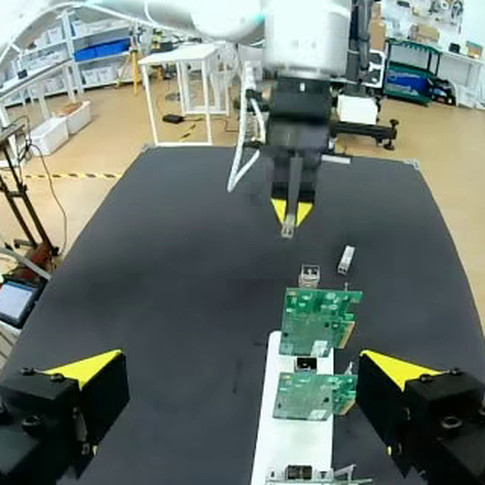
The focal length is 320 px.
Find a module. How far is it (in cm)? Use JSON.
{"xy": [320, 319], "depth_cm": 28.4}
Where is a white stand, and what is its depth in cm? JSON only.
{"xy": [285, 440], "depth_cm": 29.1}
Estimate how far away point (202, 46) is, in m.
2.095
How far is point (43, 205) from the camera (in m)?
1.940
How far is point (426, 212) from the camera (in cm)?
56.5
